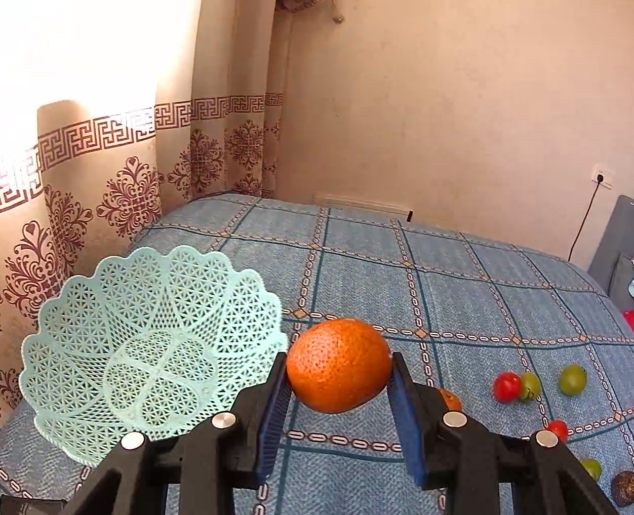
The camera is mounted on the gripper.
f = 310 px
Is it more than 6 inches from the camera to the mint basket near (148, 351)?
=> Yes.
Give me the direct distance from the blue bedspread near (467, 306) to the mint basket near (148, 351). In inches, please. Round it.
=> ~14 inches.
distance from point (223, 237) to the rough orange near (339, 365)? In inches, please. Round it.
=> ~14 inches.
the depth at the rough orange near (339, 365)? In inches, please. Round it.
=> ~4 inches.
Depth of the curtain near (103, 189) from the viewer? In inches, please. Round it.
=> ~15 inches.
Estimate how far from the lens the blue bedspread near (467, 306) is. In inches, please. Round it.
=> ~14 inches.
